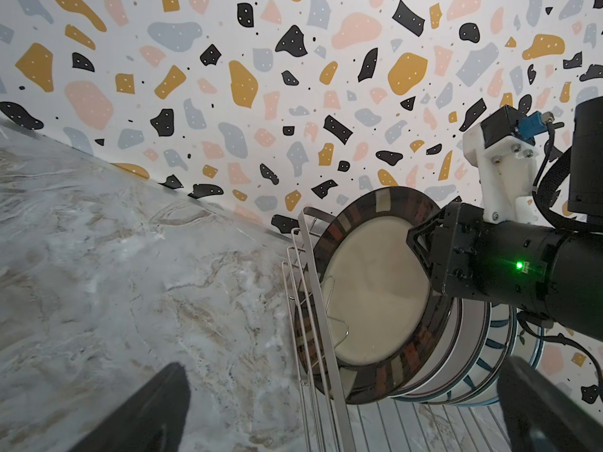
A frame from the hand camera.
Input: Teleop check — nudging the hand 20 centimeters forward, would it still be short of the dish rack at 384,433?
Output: No.
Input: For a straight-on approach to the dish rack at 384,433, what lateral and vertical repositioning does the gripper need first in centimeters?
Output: Right 4.9 centimeters, down 31.1 centimeters.
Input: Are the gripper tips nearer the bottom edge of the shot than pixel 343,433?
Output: No.
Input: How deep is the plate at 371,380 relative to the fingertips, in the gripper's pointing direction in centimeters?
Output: Roughly 12.9 centimeters.
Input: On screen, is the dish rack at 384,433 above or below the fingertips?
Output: Below.
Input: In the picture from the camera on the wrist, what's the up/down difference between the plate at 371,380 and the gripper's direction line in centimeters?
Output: Down 18.7 centimeters.
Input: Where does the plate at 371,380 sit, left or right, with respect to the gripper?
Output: Right.
